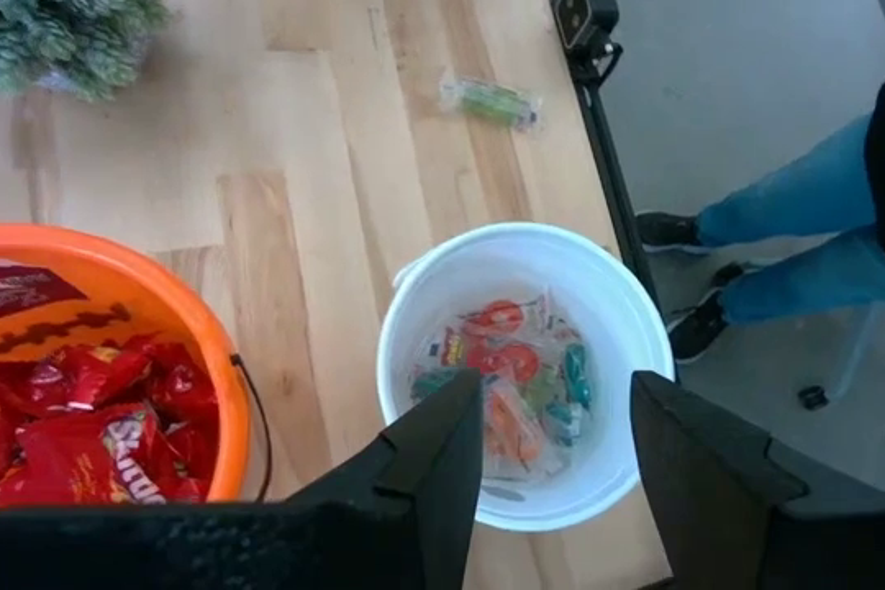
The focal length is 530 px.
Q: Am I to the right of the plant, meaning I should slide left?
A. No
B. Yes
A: B
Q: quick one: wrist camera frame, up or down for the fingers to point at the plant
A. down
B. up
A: B
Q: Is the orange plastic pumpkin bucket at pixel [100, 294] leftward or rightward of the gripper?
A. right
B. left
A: B
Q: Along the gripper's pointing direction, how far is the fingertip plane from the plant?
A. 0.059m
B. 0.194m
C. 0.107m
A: B
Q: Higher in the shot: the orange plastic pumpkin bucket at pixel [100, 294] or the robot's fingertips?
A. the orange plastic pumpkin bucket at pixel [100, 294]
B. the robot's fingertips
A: A
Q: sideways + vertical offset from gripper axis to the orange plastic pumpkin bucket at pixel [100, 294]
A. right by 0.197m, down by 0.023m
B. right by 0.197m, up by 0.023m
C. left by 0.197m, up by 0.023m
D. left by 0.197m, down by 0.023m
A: D
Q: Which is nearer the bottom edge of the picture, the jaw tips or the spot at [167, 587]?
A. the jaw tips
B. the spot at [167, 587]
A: B
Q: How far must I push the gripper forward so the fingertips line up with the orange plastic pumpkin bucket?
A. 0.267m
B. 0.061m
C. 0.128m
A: C
